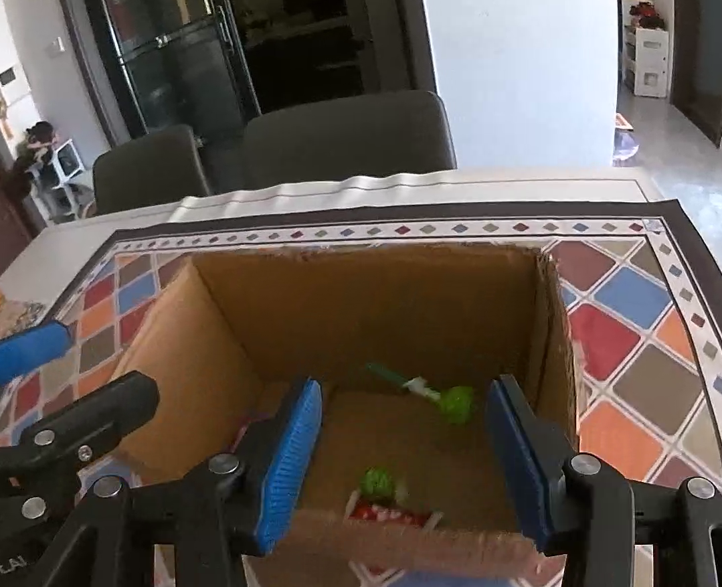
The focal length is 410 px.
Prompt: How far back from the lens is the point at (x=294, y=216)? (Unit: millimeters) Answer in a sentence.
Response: The image puts the point at (x=294, y=216) at a depth of 588 mm.

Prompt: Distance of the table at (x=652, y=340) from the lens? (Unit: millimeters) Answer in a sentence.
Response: The distance between the lens and the table at (x=652, y=340) is 295 mm.

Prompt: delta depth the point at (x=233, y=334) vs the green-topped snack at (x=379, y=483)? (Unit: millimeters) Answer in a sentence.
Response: Relative to the camera, the point at (x=233, y=334) is deeper than the green-topped snack at (x=379, y=483) by 55 mm.

